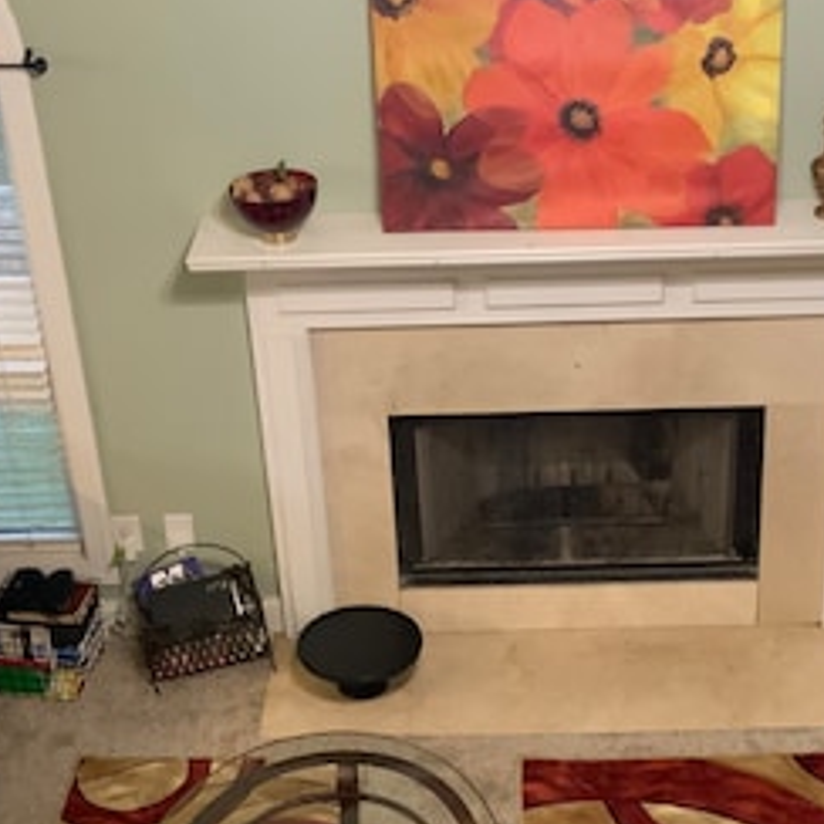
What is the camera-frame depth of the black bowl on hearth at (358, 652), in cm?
421.1
